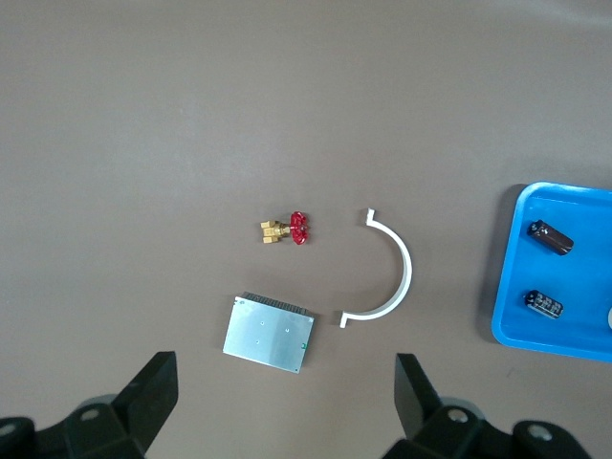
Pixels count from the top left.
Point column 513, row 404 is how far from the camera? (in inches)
24.7 inches.
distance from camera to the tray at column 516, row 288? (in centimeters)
60.3 centimeters.
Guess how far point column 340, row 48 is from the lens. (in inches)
22.8 inches.
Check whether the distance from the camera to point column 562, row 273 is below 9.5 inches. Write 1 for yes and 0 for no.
0
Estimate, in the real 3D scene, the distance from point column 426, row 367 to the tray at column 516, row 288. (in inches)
7.8 inches.
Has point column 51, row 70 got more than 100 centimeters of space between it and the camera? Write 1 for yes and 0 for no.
0
